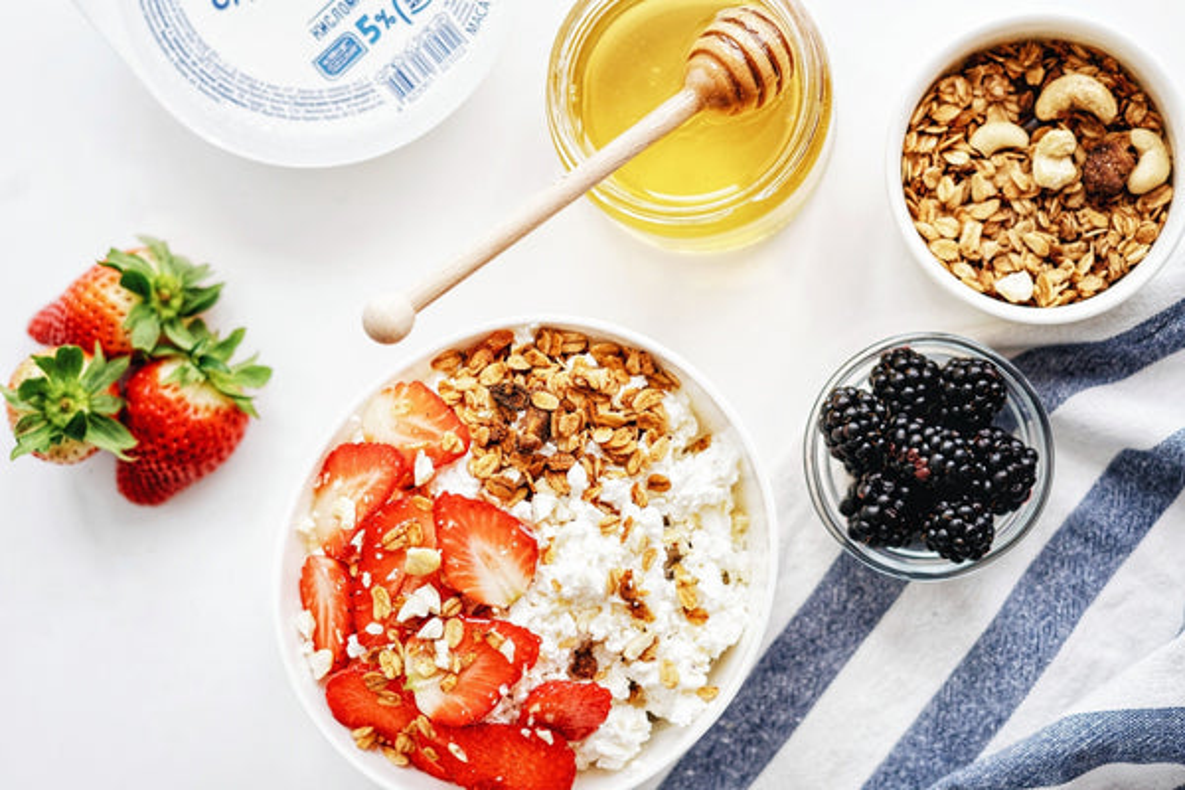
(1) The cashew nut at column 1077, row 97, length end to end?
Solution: It measures roughly 0.8 inches.
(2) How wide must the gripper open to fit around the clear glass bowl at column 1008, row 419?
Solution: Just about 2.7 inches.
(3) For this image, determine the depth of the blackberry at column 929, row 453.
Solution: 18.9 inches, roughly.
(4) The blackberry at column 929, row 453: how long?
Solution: 1.0 inches, roughly.
